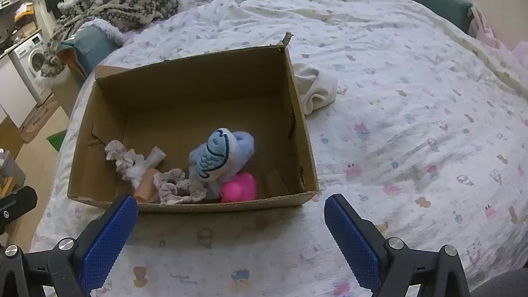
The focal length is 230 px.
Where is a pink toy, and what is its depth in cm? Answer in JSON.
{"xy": [239, 186], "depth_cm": 25.9}
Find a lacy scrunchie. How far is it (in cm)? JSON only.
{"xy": [179, 189], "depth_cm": 27.5}
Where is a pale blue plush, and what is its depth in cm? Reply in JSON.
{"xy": [239, 149], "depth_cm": 24.9}
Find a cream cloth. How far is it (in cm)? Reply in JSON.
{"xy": [317, 90], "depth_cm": 33.7}
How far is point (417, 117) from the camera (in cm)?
29.5
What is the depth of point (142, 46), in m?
0.68
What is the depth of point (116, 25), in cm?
67.5
